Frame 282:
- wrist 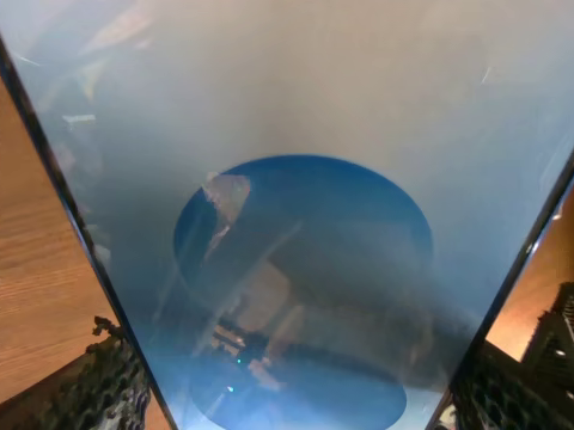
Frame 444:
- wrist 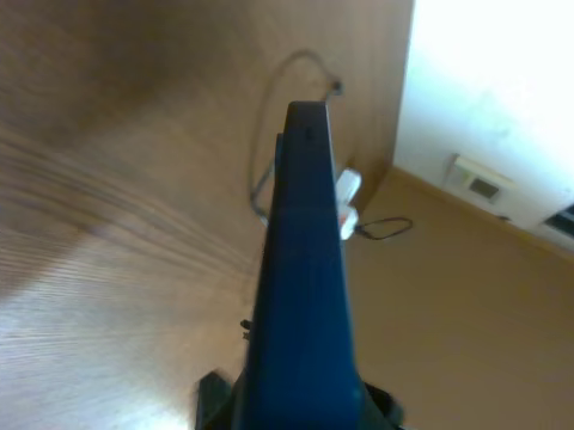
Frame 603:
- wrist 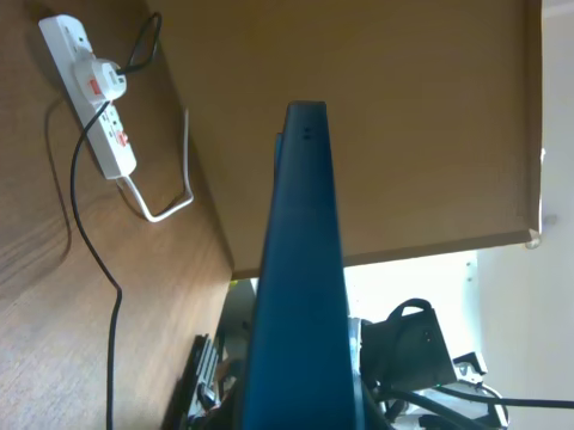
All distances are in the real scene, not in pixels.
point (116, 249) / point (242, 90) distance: 499 millimetres
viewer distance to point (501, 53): 782 millimetres
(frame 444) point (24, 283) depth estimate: 210 millimetres
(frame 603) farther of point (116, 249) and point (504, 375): Point (504, 375)
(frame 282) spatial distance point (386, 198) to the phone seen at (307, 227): 16 millimetres
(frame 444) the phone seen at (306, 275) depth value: 78 millimetres
